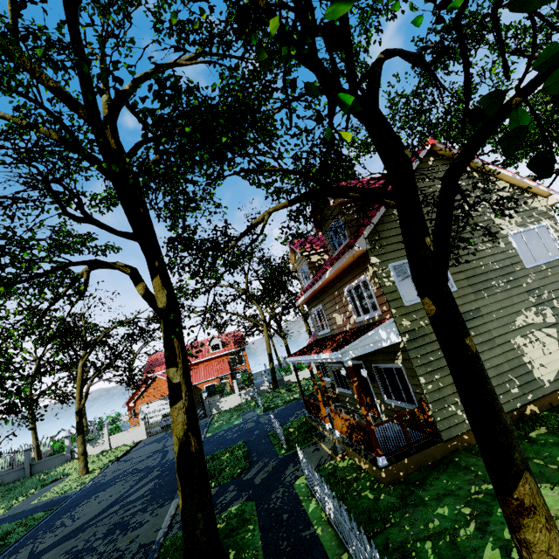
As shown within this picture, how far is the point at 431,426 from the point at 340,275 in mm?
5718

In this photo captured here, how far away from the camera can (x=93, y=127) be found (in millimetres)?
6820

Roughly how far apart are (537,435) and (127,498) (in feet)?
51.3

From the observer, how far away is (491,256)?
9625 millimetres

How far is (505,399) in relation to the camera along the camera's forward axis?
26.9 ft

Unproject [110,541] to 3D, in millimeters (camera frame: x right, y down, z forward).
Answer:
(-5551, 8592, 9180)

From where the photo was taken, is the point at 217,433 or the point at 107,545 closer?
the point at 107,545

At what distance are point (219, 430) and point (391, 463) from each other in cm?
1624

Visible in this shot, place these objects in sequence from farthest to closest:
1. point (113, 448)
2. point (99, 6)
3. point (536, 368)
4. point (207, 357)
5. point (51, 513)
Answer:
1. point (207, 357)
2. point (113, 448)
3. point (51, 513)
4. point (99, 6)
5. point (536, 368)

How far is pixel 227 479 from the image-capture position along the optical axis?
36.1ft

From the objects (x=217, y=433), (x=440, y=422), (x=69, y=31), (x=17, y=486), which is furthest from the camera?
(x=17, y=486)

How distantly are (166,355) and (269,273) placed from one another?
24.5 m

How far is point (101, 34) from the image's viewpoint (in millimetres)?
10453

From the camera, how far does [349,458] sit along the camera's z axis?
9211 millimetres

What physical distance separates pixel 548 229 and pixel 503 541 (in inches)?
418

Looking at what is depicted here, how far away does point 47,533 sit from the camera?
37.7ft

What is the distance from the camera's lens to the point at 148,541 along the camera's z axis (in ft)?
27.7

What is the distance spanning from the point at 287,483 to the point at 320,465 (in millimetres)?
1204

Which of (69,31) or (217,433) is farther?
(217,433)

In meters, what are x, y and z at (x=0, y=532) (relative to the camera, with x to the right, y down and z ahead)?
(-12.68, 11.49, 12.70)

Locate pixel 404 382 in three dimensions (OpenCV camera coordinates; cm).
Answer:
(392, 321, 874)

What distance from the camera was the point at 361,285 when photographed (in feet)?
32.2
